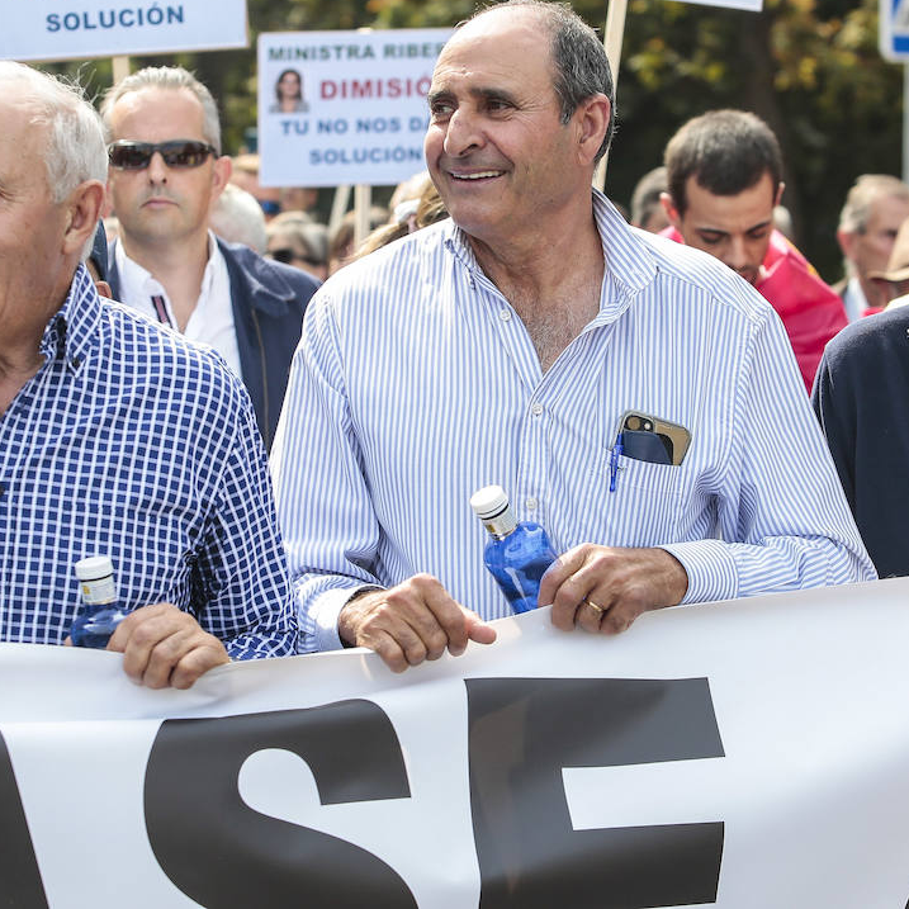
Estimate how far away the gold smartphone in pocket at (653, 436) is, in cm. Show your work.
Endpoints: (618, 431), (688, 449)
Actual size ≈ 11.5 cm
Size in the image = √((688 - 618)² + (449 - 431)²) = 72 px
Focal length ≈ 2240 px
Distance from the camera = focal length × actual size / size in the image = 2240 × 11.5 / 72 = 357.8 cm
